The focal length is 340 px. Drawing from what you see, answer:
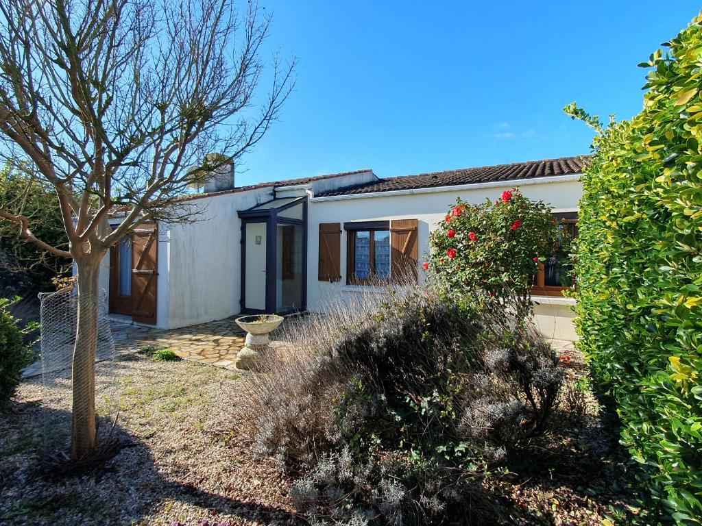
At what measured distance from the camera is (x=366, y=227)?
9641 mm

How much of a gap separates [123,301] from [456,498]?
34.7 feet

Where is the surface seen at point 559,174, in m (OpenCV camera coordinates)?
(4.48, -1.90, 7.26)

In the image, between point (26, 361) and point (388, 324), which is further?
point (26, 361)

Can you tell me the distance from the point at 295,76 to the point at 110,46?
5.13 ft

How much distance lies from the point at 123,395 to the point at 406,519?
13.7ft

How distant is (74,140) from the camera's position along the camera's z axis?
8.39 feet

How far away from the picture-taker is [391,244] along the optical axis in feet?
30.2

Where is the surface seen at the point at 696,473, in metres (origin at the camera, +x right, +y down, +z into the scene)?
(1.26, 0.77, 1.23)

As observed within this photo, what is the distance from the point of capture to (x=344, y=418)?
270 centimetres

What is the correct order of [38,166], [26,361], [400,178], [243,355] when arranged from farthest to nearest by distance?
[400,178] > [243,355] > [26,361] > [38,166]

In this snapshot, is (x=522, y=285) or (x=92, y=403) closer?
(x=92, y=403)

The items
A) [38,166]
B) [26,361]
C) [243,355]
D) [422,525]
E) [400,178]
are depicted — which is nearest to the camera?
[422,525]

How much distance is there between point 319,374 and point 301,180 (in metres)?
9.78

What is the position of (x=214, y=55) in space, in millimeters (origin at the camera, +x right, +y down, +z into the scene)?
(-1214, -1856, 3010)

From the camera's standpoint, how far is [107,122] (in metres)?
2.69

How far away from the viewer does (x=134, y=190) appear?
288 centimetres

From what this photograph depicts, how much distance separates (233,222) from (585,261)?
908 centimetres

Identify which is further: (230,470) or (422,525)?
(230,470)

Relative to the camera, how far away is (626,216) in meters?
2.00

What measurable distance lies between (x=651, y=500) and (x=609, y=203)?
1815 mm

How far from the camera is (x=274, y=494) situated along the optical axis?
2.57m

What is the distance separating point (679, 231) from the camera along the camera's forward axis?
133cm
